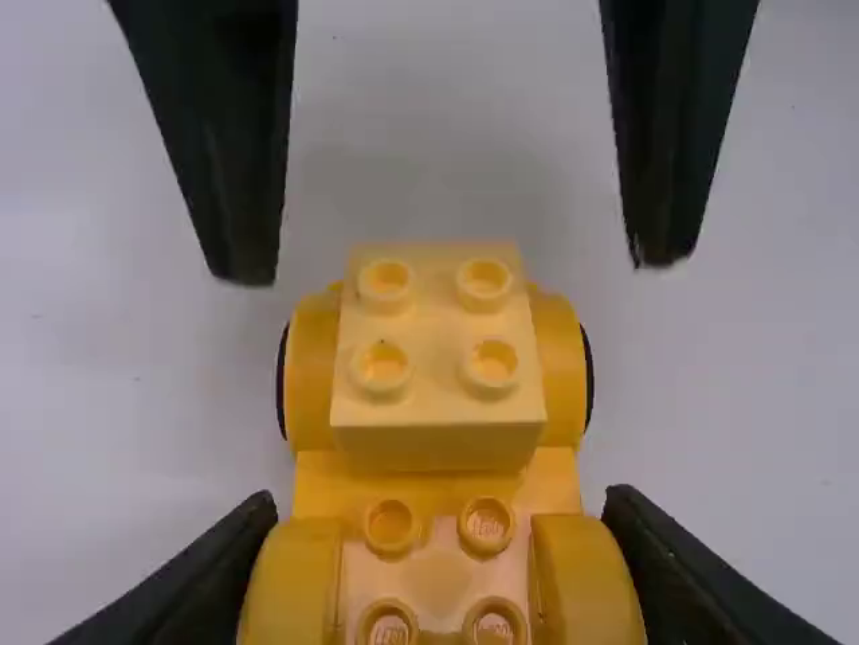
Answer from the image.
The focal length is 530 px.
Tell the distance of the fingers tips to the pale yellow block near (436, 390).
3 centimetres
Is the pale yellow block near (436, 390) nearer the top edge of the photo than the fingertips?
yes
